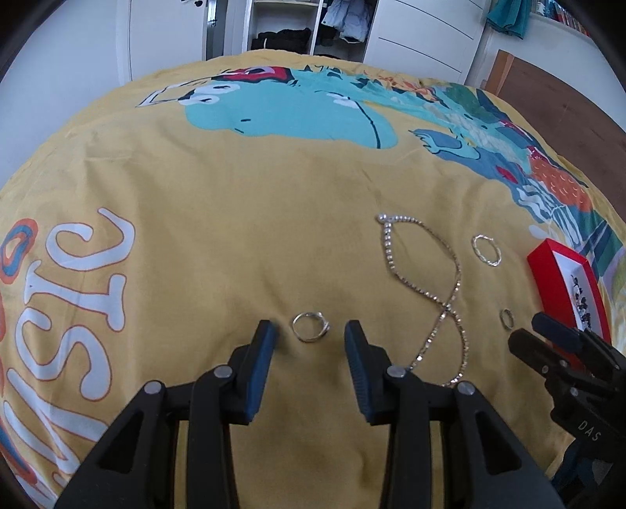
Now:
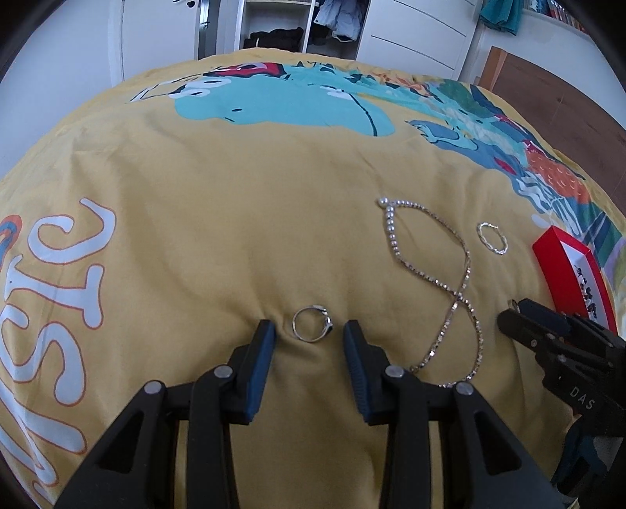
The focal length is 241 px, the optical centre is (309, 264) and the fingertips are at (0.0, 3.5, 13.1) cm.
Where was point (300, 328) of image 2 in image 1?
[299, 330]
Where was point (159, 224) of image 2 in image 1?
[175, 236]
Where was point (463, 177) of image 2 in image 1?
[461, 189]
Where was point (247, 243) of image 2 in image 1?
[254, 254]
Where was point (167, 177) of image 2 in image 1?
[181, 190]
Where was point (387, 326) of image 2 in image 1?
[379, 332]
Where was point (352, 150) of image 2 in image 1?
[354, 165]
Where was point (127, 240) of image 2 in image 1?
[146, 251]
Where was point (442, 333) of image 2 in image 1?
[429, 340]
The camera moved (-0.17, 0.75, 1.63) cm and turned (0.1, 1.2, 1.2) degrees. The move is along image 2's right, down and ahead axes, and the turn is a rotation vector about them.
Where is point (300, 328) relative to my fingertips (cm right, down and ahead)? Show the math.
Same point in image 1: (299, 330)
Lens distortion: small
Corrected for the turn = (299, 330) rotated by (-0.1, -1.2, -1.2) degrees = (295, 331)
Parallax in x = 295 - 300 = -5 px, too small to triangulate
Depth ≈ 10.6 cm
Right of the camera = (x - centre x) * depth / focal length = (300 - 309) * 10.6 / 241 = -0.4 cm
Down from the camera = (y - centre y) * depth / focal length = (328 - 264) * 10.6 / 241 = 2.8 cm
From the fingertips = (right, down, depth) - fingertips = (-0.4, 2.8, 10.6) - (0.0, 3.5, 13.1) = (-0.4, -0.7, -2.5) cm
Between the fingers? maybe
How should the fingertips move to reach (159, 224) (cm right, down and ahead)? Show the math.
Same point in image 1: (175, 236)
Lens distortion: too large to triangulate
Depth ≈ 12.4 cm
Right of the camera ≈ -9.2 cm
Down from the camera ≈ -2.4 cm
From the fingertips = (right, down, depth) - fingertips = (-9.2, -2.4, 12.4) - (0.0, 3.5, 13.1) = (-9.2, -5.9, -0.7) cm
Between the fingers? no
